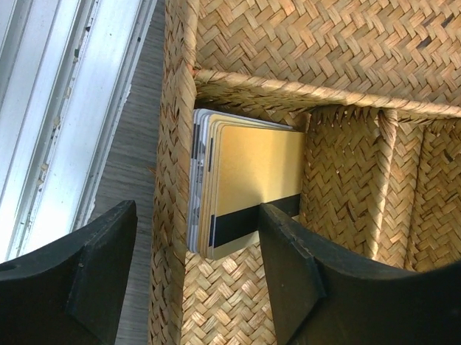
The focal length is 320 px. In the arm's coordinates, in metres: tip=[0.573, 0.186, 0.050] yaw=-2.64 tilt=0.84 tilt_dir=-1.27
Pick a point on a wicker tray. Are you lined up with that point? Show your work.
Wicker tray: at (400, 57)
Going straight down, the gripper lands at: (194, 207)
Offset right in the image ≈ 0.123 m
Offset up in the image ≈ 0.082 m
Image right, in the arm's axes = (cos(yaw), sin(yaw)) = (cos(-2.64), sin(-2.64)) = (-0.877, -0.481)
Image up, in the arm's axes = (-sin(yaw), cos(yaw)) = (0.481, -0.877)
Move = offset right × image right + offset up × image up = 0.123 × (-0.877, -0.481) + 0.082 × (0.481, -0.877) = (-0.068, -0.131) m
New position = tip + move = (0.573, 0.186) + (-0.068, -0.131) = (0.505, 0.055) m
Length of the move = √((-0.068)² + (-0.131)²) = 0.148 m
Lined up (within 0.02 m)? 0.148 ≥ 0.02, so no
